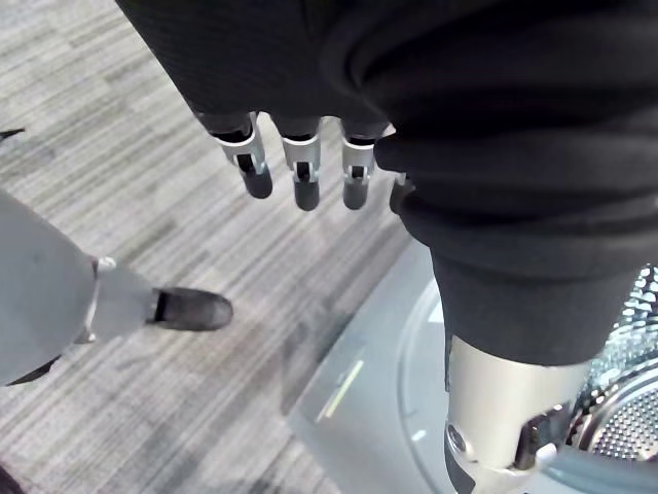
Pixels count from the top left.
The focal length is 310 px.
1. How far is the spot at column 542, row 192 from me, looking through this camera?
about 43 mm
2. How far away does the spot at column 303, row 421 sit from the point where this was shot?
about 476 mm
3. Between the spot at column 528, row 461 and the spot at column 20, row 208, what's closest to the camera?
the spot at column 528, row 461
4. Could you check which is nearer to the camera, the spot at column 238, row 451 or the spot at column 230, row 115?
the spot at column 230, row 115
